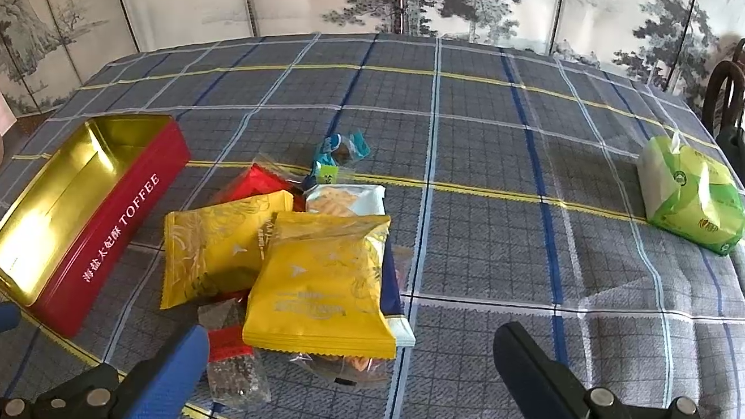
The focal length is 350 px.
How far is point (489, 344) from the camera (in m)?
0.197
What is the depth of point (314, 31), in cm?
98.1
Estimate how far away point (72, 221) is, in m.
0.294
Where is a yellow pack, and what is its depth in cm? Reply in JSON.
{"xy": [316, 292], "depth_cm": 16.4}
